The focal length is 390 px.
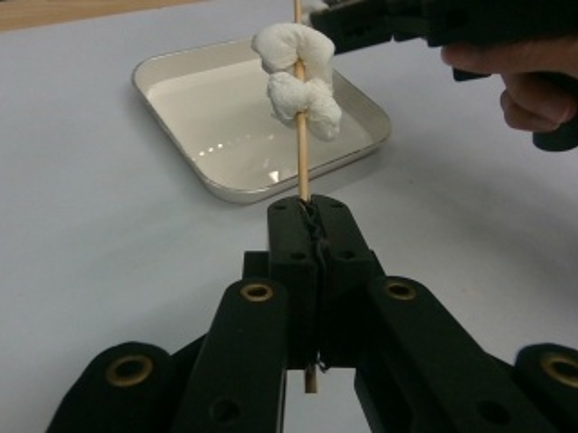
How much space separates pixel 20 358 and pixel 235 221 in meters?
0.124

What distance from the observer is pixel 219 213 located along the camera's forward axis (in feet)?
0.762

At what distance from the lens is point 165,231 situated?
0.714 ft

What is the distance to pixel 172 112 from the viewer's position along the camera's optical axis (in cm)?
27.8

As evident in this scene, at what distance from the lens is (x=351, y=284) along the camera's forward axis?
0.255 ft

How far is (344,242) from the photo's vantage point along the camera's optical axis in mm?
83

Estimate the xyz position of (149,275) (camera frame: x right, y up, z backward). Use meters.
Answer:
(-0.073, -0.030, -0.199)

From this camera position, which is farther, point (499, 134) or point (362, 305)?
point (499, 134)

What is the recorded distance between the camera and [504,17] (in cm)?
15.4

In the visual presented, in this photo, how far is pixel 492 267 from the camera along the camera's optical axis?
0.799 ft

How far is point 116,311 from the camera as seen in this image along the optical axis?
0.185 meters

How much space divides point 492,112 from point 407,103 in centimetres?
8.0

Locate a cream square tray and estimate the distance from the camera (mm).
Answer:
(246, 192), 224 mm

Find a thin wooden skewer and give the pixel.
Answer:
(300,157)

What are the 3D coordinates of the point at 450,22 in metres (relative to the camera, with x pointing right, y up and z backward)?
(0.065, 0.078, -0.161)

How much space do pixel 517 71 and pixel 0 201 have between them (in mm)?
270

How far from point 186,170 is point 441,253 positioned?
16.7 centimetres

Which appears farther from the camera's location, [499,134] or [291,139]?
[499,134]

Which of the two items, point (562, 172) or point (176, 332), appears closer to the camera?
point (176, 332)
